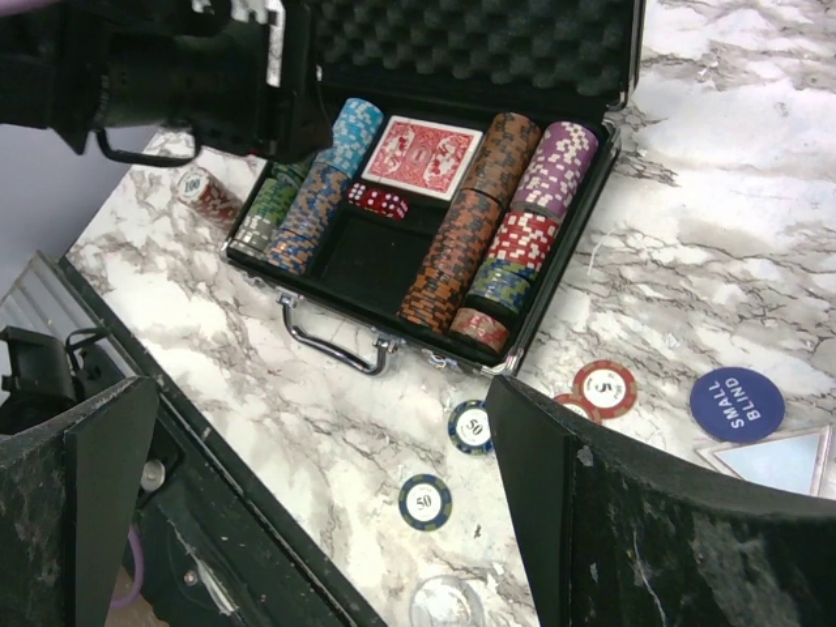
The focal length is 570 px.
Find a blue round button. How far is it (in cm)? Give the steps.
Pixel: (736, 404)
Edge pixels: (738, 367), (738, 443)
Size in the image = 443 − 367 = 76 px
Real size ≈ 4.7 cm
Distance from the camera = focal length × real size / size in the image = 570 × 4.7 / 76 = 35.2 cm
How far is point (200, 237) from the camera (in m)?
0.611
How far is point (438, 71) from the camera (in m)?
0.478
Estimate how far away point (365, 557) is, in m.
0.422
